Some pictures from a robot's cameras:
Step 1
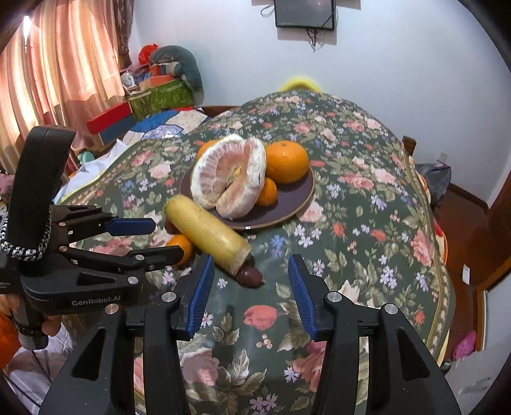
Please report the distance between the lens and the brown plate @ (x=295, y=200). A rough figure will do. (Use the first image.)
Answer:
25 centimetres
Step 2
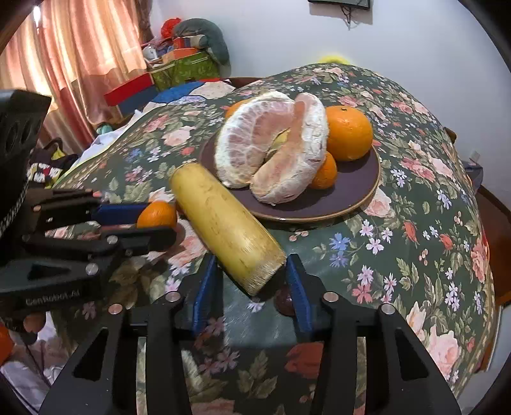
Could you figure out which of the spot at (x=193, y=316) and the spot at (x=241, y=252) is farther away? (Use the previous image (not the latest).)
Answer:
the spot at (x=241, y=252)
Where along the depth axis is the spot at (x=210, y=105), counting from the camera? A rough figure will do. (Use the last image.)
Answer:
33 centimetres
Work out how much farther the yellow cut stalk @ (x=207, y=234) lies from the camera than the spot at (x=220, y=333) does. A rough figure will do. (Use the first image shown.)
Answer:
3 centimetres
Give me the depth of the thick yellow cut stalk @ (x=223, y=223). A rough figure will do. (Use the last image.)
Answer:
11 centimetres
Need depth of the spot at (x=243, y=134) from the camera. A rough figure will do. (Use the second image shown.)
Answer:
17 centimetres
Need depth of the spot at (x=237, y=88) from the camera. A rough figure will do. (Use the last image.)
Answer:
87 centimetres
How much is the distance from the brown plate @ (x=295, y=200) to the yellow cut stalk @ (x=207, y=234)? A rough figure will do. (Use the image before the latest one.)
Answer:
12 centimetres
